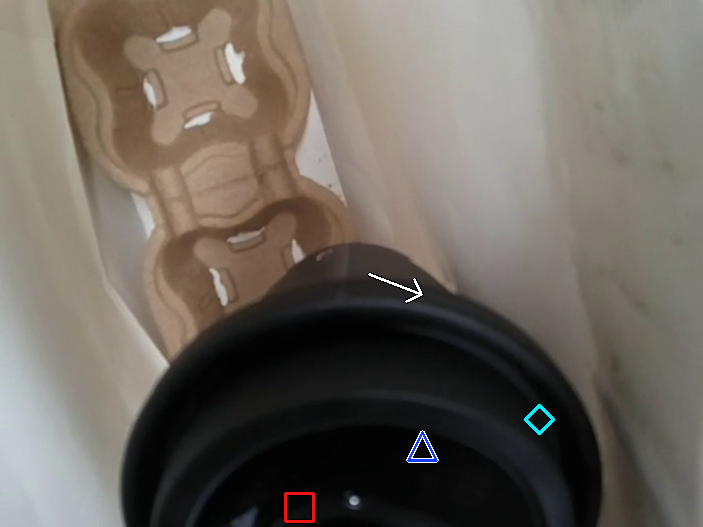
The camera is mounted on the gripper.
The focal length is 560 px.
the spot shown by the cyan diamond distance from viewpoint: 8.8 cm
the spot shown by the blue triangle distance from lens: 7.7 cm
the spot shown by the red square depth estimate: 7.9 cm
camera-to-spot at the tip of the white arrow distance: 8.7 cm
